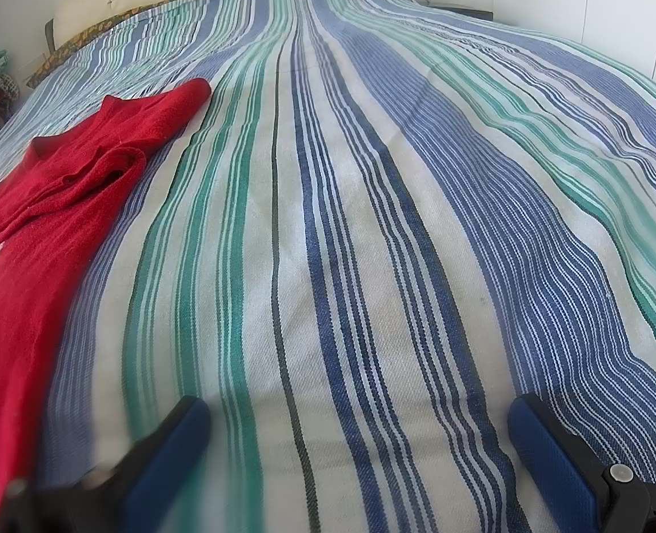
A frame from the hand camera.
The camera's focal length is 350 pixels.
**How far does the camera sit from the spot at (119,151)? [mm]**
Somewhere near 192mm.

**What's the camera's distance to the spot at (508,421)? [mm]**
About 80mm.

**Estimate the distance between the camera and the spot at (196,165). [mm]**
About 199mm.

